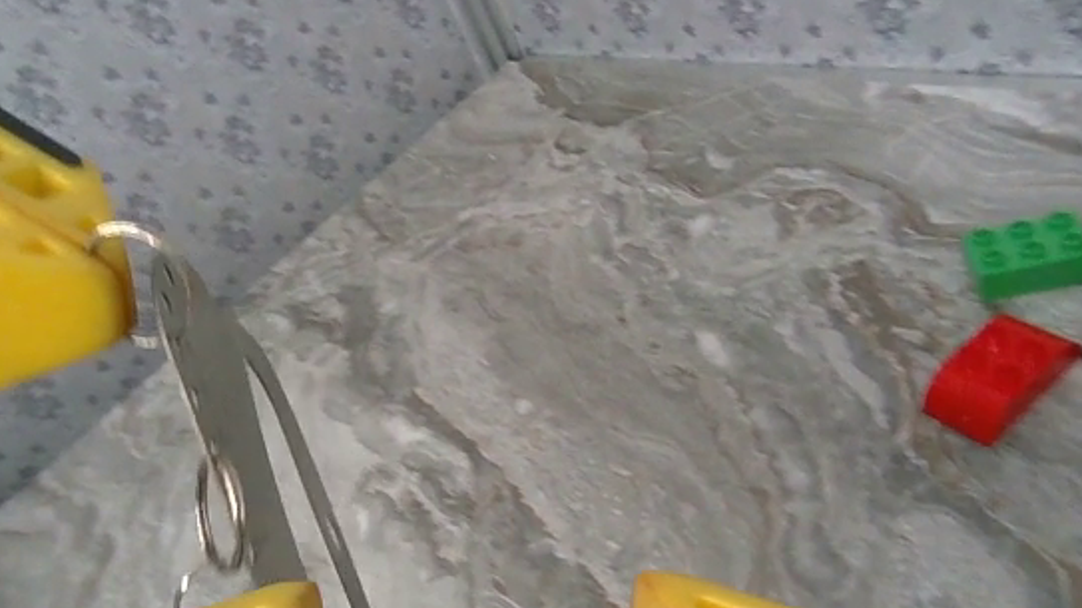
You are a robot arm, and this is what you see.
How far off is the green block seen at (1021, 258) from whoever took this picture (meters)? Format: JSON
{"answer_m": 0.366}
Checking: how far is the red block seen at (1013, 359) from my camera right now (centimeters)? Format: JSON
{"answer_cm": 33.0}
